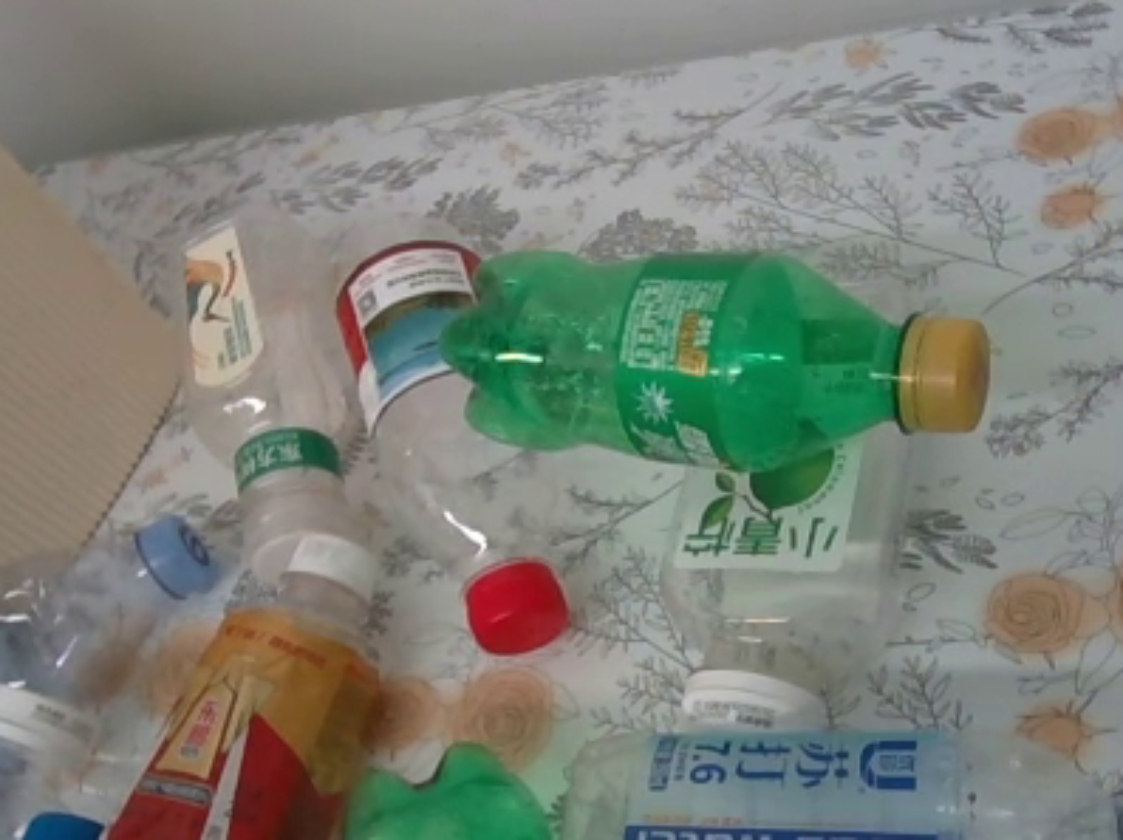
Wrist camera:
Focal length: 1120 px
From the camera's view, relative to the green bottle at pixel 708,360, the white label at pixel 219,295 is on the left.
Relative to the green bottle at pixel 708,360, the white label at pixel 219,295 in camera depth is farther.
